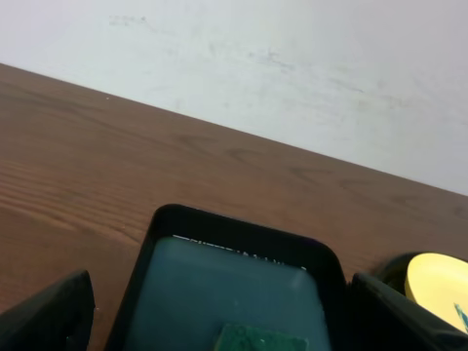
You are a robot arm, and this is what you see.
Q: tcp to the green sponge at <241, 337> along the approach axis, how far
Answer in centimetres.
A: 8.0
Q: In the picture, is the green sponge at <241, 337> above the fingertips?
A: no
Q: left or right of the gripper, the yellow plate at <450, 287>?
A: right
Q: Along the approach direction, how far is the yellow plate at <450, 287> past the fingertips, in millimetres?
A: 209
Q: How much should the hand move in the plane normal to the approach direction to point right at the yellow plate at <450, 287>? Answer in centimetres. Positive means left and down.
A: -27.8, 21.4
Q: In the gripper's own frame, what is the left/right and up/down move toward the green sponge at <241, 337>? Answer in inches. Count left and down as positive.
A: -0.6, 5.1
